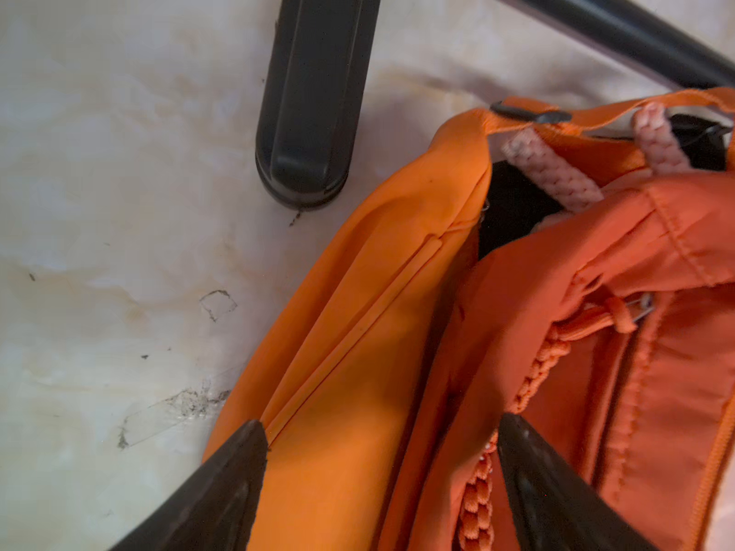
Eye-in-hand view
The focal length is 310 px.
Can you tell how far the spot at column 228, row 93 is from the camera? 5.2 in
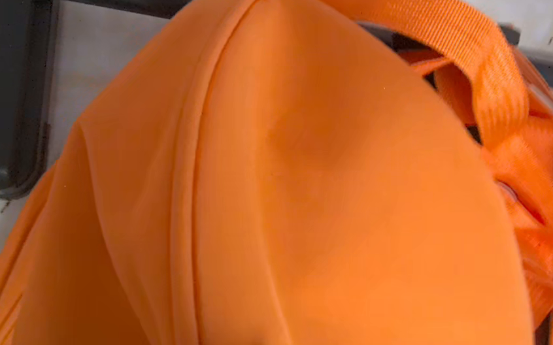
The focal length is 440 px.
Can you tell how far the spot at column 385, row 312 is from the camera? 5.1 in
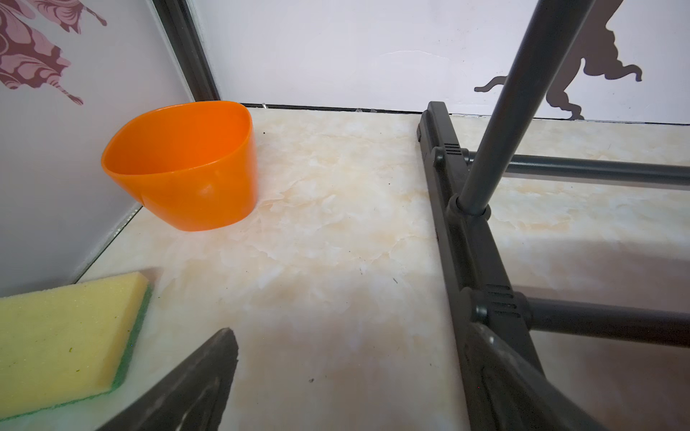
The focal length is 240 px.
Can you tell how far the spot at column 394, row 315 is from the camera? 7.0 in
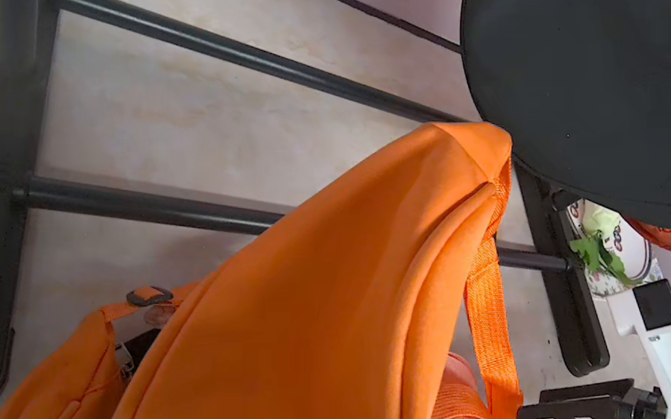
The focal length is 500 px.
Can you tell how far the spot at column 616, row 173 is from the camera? 14.0 in
